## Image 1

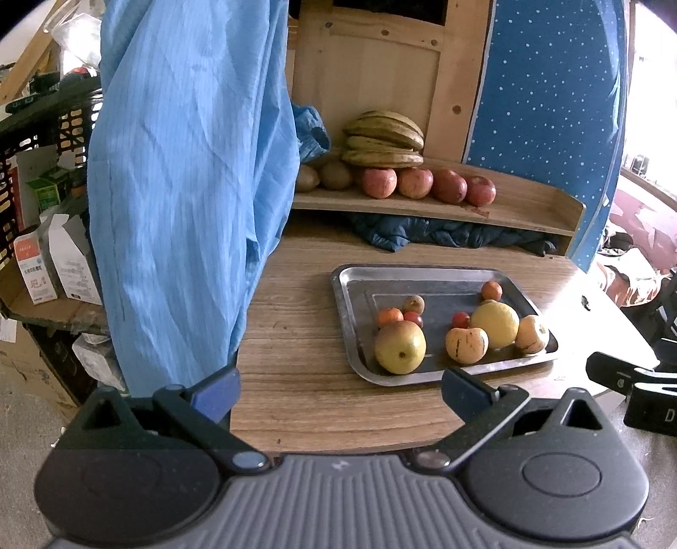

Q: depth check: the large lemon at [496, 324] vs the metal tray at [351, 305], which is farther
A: the metal tray
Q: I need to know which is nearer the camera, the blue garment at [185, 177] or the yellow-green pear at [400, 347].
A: the blue garment
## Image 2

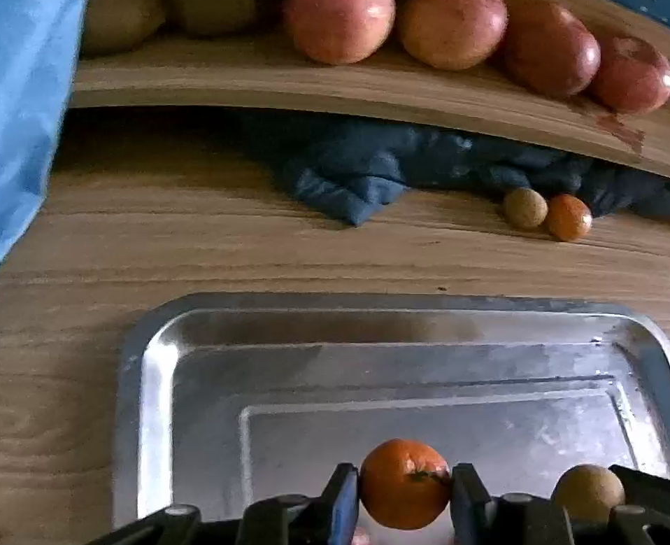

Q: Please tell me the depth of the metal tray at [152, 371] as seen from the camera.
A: about 0.214 m
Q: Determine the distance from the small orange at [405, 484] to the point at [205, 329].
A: about 0.130 m
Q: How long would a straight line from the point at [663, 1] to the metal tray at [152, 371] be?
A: about 0.447 m
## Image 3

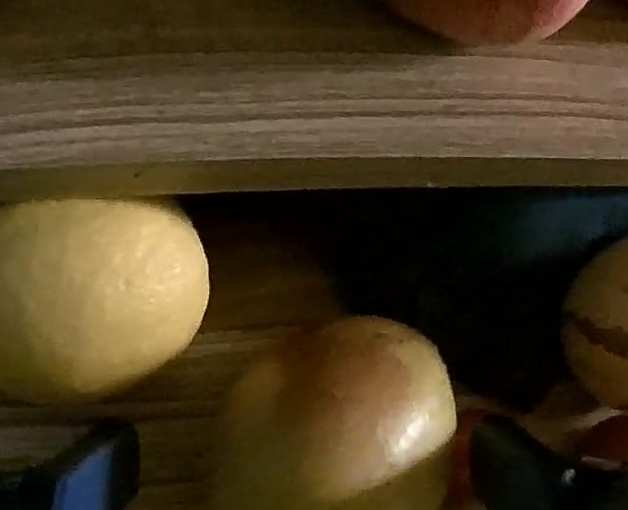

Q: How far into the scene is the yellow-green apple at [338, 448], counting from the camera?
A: about 0.130 m
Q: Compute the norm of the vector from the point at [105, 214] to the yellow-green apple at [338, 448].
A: about 0.066 m
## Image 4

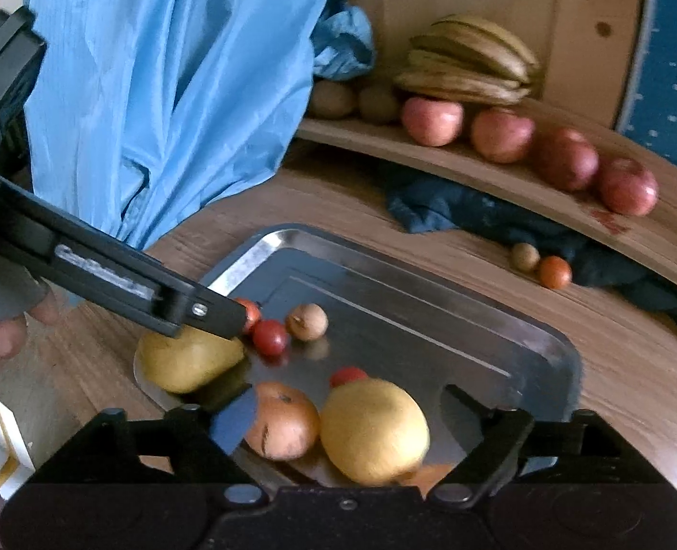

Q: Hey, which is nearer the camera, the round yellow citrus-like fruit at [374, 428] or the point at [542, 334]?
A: the round yellow citrus-like fruit at [374, 428]
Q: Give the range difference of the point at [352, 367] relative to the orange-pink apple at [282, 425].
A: about 0.054 m
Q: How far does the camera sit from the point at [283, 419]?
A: about 0.174 m
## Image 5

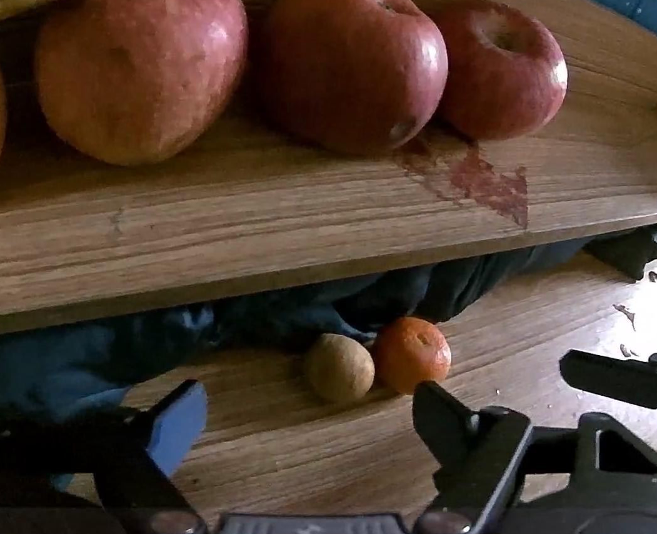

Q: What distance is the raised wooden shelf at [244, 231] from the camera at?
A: about 0.136 m
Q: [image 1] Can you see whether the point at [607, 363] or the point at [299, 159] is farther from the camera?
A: the point at [299, 159]
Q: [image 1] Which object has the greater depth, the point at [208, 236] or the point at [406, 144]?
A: the point at [406, 144]
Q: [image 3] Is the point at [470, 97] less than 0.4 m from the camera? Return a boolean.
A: true
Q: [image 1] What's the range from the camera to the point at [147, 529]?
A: about 0.033 m
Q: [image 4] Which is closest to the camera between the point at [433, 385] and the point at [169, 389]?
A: the point at [169, 389]
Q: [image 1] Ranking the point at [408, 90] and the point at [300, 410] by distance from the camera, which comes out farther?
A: the point at [408, 90]
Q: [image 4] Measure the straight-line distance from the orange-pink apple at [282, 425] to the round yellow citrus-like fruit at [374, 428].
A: about 0.048 m
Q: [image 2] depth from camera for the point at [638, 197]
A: about 0.351 m
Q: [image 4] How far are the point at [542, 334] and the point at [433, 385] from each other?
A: about 0.101 m
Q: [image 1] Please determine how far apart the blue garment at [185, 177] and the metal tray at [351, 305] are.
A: about 0.245 m
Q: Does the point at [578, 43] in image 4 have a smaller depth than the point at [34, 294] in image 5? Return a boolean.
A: false
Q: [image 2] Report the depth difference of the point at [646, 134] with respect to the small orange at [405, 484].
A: about 0.195 m
